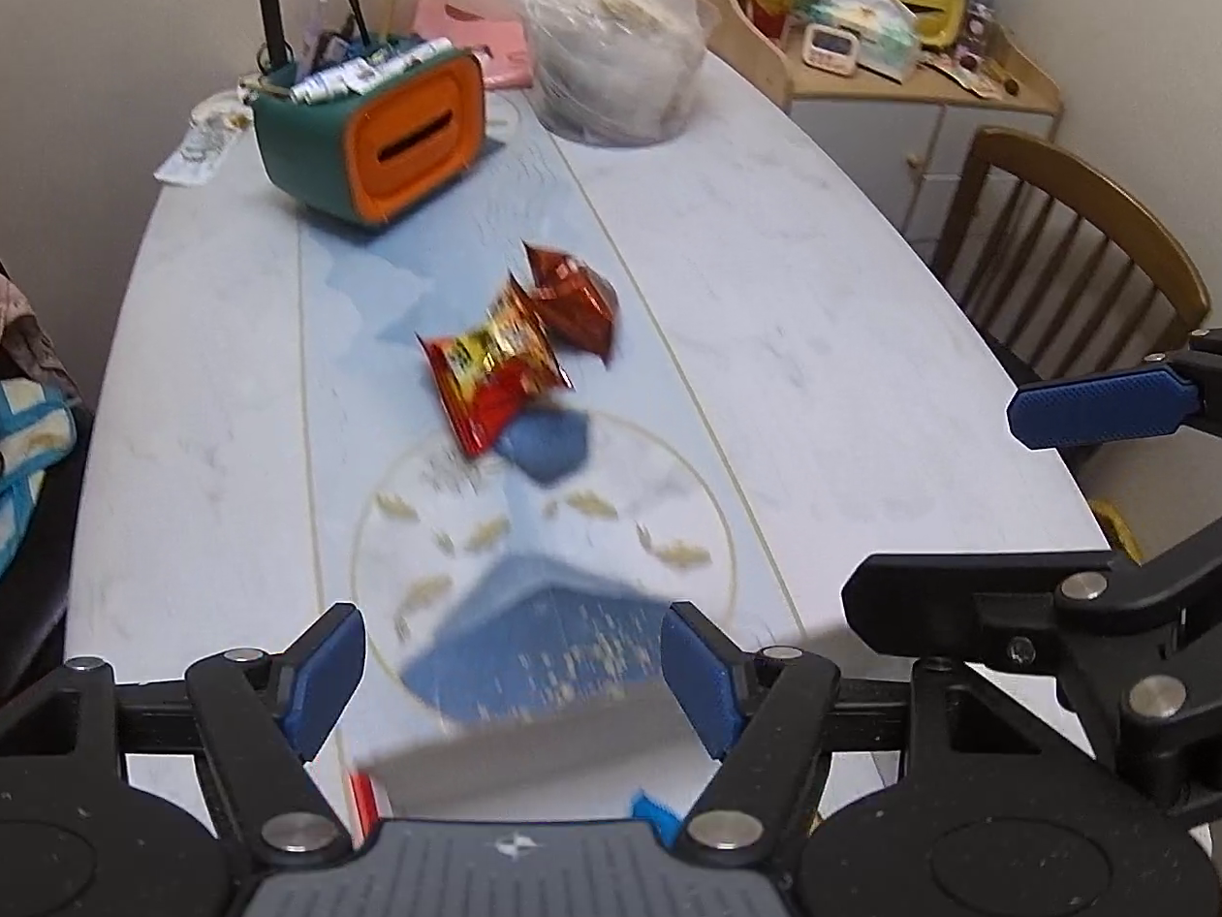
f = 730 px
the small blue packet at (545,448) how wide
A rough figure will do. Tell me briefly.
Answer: It's about 0.06 m across.
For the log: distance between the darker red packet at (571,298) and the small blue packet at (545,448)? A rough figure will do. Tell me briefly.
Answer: 0.12 m
